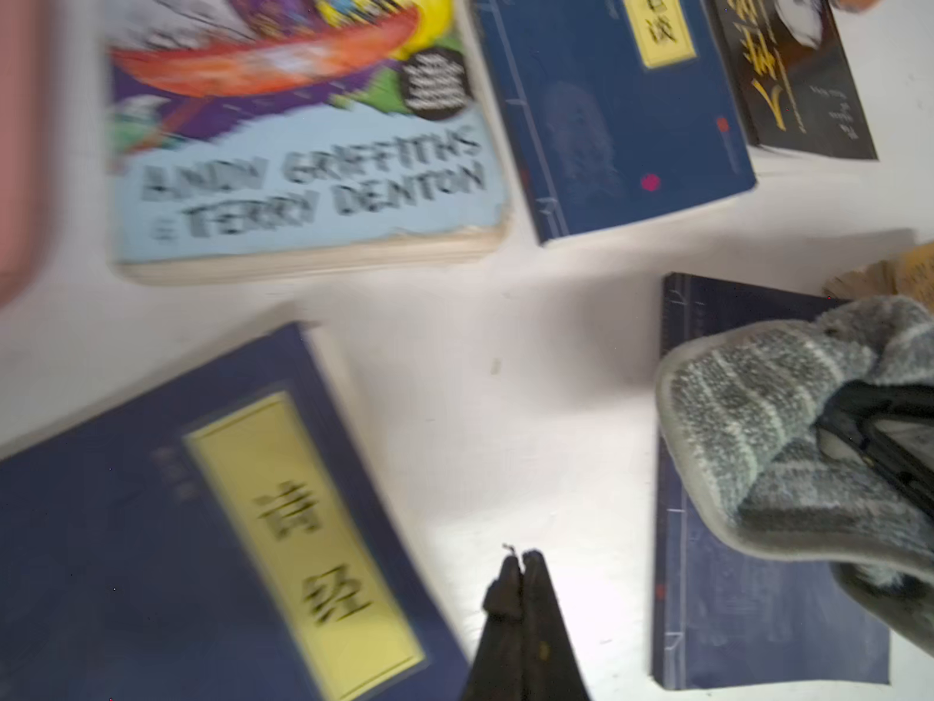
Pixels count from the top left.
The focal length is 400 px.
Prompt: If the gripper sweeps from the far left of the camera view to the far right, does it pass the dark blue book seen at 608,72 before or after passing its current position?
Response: after

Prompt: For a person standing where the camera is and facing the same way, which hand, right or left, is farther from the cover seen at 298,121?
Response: right

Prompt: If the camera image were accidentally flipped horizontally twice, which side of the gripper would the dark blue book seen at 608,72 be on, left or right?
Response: right

